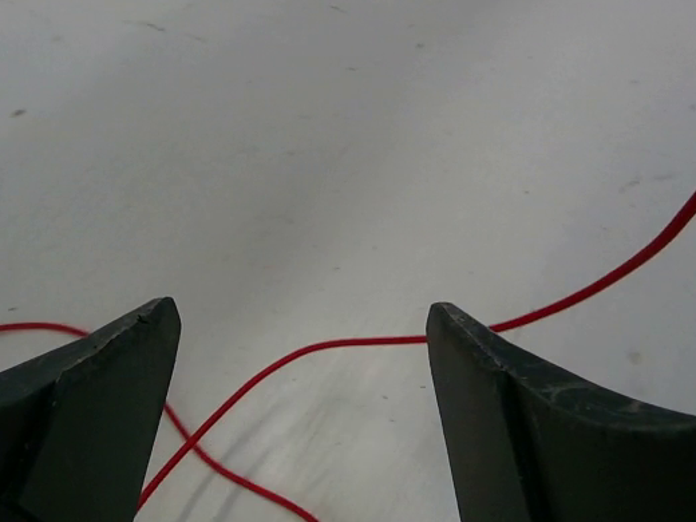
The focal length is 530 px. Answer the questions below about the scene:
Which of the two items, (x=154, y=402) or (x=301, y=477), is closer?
(x=154, y=402)

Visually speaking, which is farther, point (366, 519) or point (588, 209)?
point (588, 209)

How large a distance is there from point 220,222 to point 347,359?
0.103m

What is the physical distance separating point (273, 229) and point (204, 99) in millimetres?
112

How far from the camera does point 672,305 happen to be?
0.263m

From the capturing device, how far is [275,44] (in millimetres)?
359

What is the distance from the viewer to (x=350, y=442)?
0.227 m

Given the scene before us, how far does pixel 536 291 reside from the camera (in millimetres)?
266

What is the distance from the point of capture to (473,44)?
360 millimetres

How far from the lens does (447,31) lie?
368 millimetres

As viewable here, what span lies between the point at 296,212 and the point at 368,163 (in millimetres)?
53

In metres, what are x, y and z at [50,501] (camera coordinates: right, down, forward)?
(-0.047, 0.038, 0.081)

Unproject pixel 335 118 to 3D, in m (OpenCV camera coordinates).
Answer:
(-0.008, -0.088, 0.324)

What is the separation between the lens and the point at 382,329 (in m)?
0.254

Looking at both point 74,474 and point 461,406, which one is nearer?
point 74,474

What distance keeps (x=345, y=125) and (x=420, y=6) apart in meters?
0.131

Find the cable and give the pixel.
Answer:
(344, 341)

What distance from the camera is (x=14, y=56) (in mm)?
351
